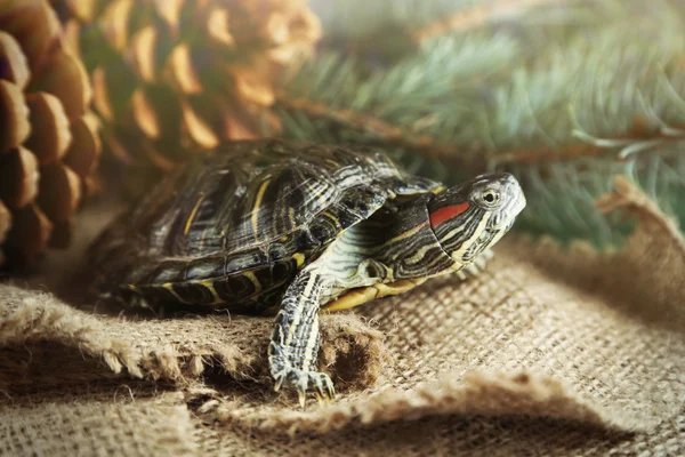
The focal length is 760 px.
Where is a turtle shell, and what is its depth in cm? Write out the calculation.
Position in the image: (241, 223)
Opposite edges: (97, 278), (429, 182)
Span in pixels = √((429 − 97)² + (278 − 182)²) = 346 px
Real span ≈ 12.5 cm
Distance from the camera = focal length × real span / span in pixels = 760 × 12.5 / 346 = 27.5 cm
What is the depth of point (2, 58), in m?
0.250
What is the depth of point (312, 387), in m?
0.228
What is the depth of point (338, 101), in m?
0.335
